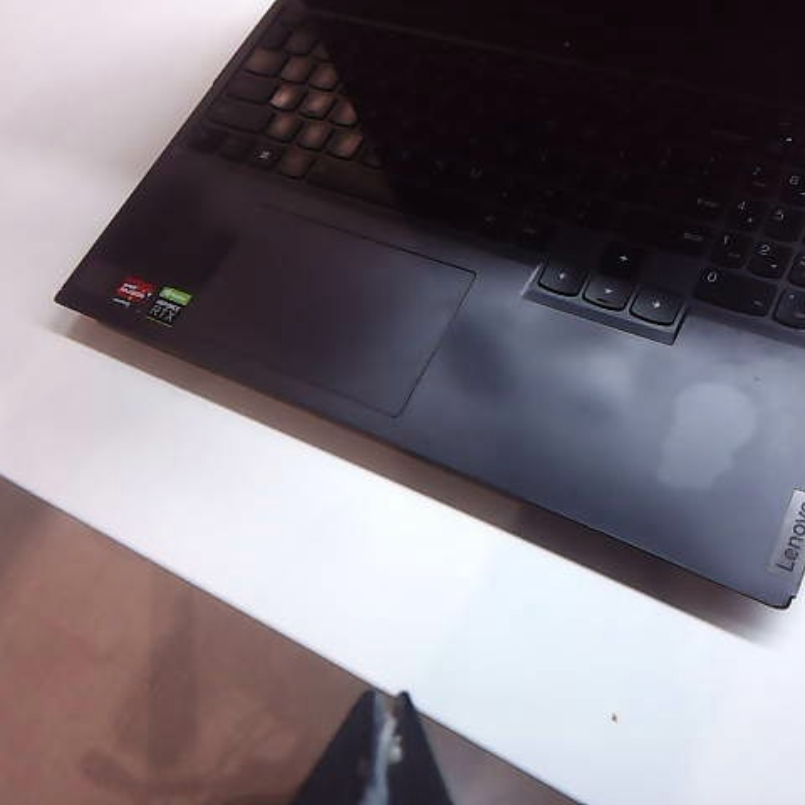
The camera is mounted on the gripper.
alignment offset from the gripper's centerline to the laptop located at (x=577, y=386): 5.4 centimetres to the right / 7.0 centimetres down
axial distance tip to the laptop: 19.6 centimetres
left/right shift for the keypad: 14.8 centimetres to the right
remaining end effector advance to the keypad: 24.7 centimetres
